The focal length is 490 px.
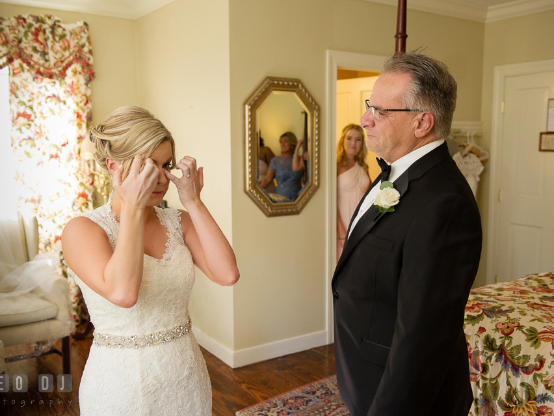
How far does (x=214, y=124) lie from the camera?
3.49 meters

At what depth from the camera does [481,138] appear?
4.70 m

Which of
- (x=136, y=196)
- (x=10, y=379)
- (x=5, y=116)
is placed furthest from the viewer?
(x=5, y=116)

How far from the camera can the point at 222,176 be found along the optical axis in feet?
11.3

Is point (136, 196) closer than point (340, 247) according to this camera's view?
Yes

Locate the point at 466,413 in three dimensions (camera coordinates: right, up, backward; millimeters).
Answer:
(585, -634, -1500)

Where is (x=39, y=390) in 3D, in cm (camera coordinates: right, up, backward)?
(-153, -117, -314)

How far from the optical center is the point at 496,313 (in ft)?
7.41

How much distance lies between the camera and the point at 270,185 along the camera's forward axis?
3.53 meters

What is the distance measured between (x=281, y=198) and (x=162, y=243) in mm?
2074

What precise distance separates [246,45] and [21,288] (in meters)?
2.25

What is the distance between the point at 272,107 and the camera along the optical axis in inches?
137

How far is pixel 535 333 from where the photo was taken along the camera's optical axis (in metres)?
2.05

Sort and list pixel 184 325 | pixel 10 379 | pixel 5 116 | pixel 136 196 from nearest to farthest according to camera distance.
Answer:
pixel 136 196, pixel 184 325, pixel 10 379, pixel 5 116

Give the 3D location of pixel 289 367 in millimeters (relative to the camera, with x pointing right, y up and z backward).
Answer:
(86, -1134, -3465)

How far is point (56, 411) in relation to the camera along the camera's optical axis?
2.87m

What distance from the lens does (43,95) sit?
13.6 feet

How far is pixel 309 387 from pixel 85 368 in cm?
197

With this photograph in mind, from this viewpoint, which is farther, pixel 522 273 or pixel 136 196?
pixel 522 273

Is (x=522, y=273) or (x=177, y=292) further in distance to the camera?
(x=522, y=273)

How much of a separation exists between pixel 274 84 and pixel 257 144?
44cm

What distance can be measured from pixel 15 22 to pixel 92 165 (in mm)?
1279

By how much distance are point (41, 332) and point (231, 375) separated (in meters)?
1.27
